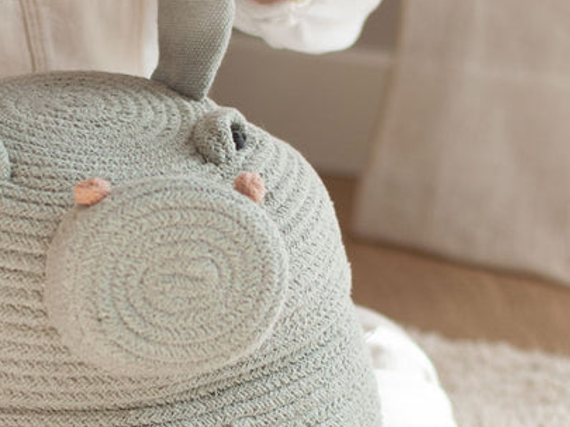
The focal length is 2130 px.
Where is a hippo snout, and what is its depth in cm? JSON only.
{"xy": [166, 275], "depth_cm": 92.9}
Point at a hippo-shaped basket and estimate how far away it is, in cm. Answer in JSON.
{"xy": [75, 385], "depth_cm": 95.0}
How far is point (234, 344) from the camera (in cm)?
93.9
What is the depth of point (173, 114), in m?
1.00
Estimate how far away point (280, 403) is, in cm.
98.1
